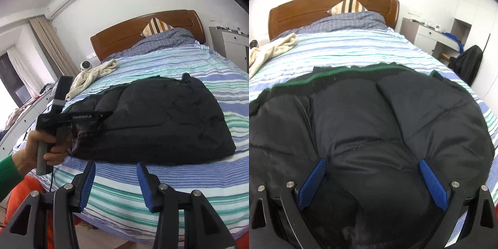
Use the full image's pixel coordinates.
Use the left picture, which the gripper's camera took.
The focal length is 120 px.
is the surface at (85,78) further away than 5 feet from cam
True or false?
false

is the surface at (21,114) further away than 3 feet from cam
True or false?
true

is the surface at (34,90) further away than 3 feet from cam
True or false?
true

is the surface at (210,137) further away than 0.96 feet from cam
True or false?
false

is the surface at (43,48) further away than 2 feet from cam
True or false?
true

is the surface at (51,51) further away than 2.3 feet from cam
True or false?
true

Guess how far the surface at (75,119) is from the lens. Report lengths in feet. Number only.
0.6

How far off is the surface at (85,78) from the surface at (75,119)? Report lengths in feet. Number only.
2.8

